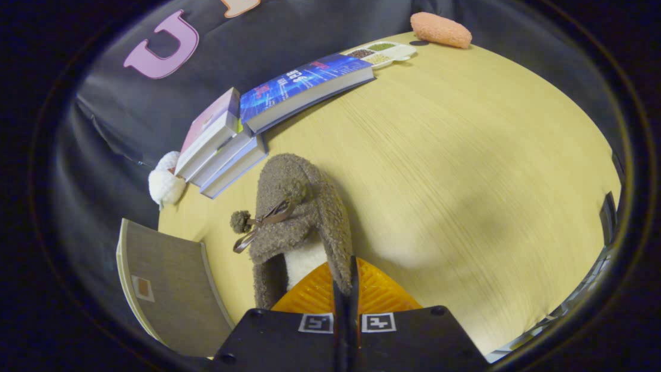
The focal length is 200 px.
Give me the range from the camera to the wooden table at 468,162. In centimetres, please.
Its depth is about 19.5 centimetres.

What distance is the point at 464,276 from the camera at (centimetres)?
14.0 centimetres or so.

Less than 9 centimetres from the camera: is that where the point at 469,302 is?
no

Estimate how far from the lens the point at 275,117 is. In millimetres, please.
The camera is 338 millimetres from the point at 275,117.

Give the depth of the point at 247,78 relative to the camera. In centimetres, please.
That's 58.5 centimetres.

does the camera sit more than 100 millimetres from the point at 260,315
no

